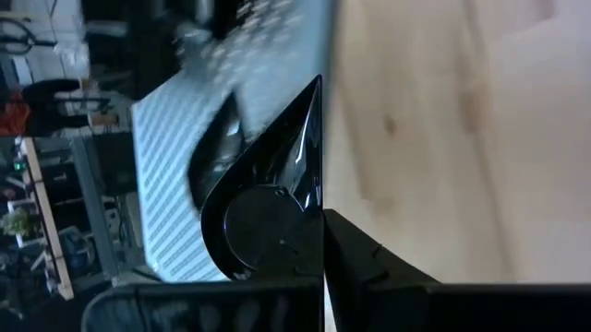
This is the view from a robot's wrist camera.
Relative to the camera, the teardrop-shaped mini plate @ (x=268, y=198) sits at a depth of 129 mm.
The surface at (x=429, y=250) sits 290 mm from the camera.
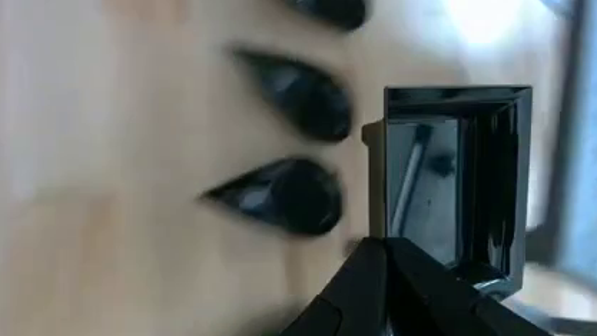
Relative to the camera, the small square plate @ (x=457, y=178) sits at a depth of 138 mm.
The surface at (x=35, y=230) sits 225 mm from the camera.
